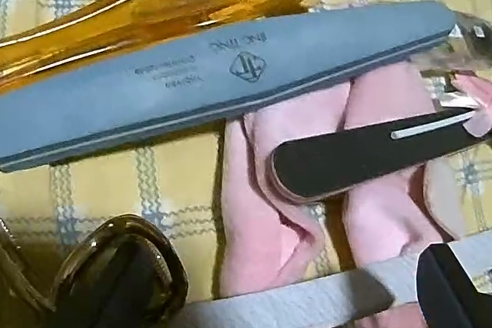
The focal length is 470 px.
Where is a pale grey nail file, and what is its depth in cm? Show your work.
Location: (236, 69)
Edge pixels: (208, 30), (230, 117)
Size in pixels = sqrt((230 - 208)^2 + (117 - 30)^2) = 90 px
Physical size: about 3.0 cm
Distance = focal length * physical size / size in pixels = 470 * 3.0 / 90 = 15.7 cm
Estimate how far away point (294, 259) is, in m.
0.141
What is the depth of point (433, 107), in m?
0.196
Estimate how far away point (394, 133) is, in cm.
16.9
